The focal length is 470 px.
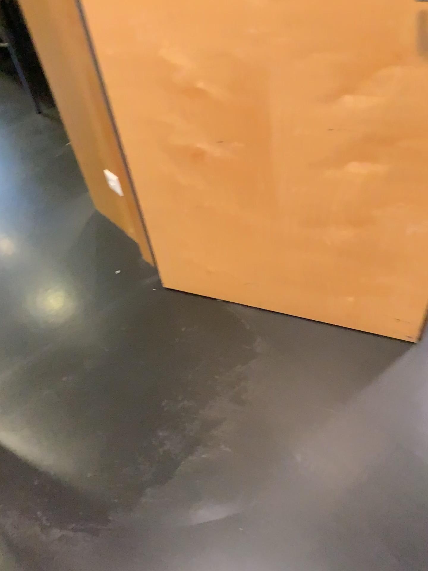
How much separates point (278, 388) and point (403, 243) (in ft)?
1.91

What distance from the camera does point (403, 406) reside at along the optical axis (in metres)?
1.40

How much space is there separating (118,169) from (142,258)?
0.40 m

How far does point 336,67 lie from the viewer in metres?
1.03

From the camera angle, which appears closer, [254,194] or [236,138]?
[236,138]

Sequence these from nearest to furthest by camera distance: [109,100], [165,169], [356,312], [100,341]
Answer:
[109,100]
[165,169]
[356,312]
[100,341]

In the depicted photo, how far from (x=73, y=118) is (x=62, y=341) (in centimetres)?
87

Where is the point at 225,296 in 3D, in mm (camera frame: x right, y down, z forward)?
(45, 64, 1759)

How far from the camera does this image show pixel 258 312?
68.0 inches

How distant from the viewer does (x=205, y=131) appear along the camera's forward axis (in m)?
1.28

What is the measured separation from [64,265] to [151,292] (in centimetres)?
45

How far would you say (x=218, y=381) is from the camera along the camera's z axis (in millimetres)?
1542

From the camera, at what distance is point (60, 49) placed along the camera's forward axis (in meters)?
1.58

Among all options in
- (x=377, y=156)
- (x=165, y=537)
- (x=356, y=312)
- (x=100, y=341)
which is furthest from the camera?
(x=100, y=341)

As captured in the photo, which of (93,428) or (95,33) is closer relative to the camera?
(95,33)

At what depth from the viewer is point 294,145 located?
1.21m

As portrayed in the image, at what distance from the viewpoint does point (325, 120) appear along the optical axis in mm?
1128

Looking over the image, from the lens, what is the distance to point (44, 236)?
7.24 ft

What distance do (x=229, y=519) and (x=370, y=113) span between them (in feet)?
3.50

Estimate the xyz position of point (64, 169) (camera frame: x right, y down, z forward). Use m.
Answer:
(-0.82, -0.61, 2.61)

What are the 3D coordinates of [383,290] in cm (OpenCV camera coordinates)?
(52, 3, 145)

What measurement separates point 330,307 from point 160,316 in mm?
617

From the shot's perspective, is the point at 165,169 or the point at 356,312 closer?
the point at 165,169
